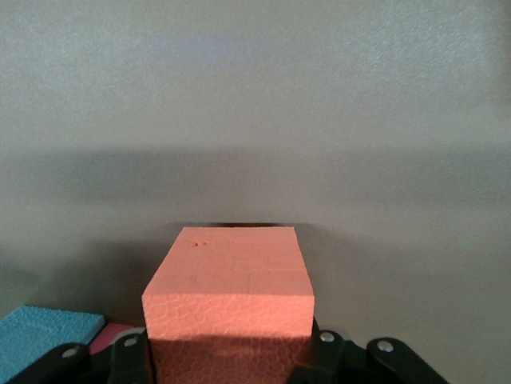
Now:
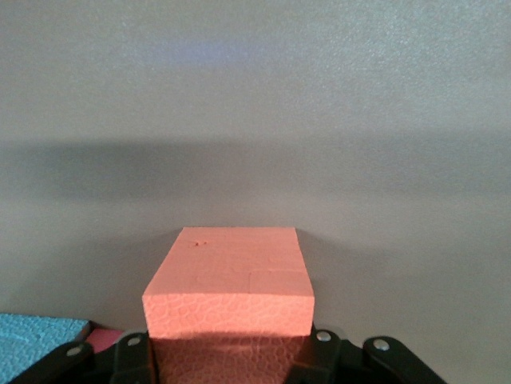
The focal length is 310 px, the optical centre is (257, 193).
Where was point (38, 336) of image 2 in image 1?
[60, 327]
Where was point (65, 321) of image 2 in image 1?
[82, 314]
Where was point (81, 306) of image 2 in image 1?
[97, 302]
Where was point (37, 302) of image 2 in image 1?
[59, 297]
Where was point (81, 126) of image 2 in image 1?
[105, 143]
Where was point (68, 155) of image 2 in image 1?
[92, 169]
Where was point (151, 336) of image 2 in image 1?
on the gripper
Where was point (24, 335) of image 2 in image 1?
[48, 326]
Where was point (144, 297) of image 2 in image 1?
moved
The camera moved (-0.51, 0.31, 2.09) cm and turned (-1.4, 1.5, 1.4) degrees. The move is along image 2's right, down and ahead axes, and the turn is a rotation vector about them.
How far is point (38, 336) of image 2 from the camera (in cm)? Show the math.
Match in image 1: (60, 327)
Lens distortion: small
Without the rotation = (60, 327) rotated by (1.4, -1.5, -1.4) degrees = (54, 325)
Shift in x = 54 - 38 = 16 px
Pixels from centre = 54 - 257 = -203 px
Depth = (focal length * move right - pixels from centre * move ahead) / shift = (310 * (-0.51) - (-203) * 2.09) / 16 = (-158.1 - (-424.27)) / 16 = 266.17 / 16 = 16.6 cm
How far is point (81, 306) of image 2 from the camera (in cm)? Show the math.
Match in image 1: (97, 302)
Lens distortion: small
Without the rotation = (97, 302) rotated by (1.4, -1.5, -1.4) degrees = (91, 299)
Shift in x = 91 - 81 = 10 px
Pixels from centre = 91 - 257 = -166 px
Depth = (focal length * move right - pixels from centre * move ahead) / shift = (310 * (-0.51) - (-166) * 2.09) / 10 = (-158.1 - (-346.94)) / 10 = 188.84 / 10 = 18.9 cm
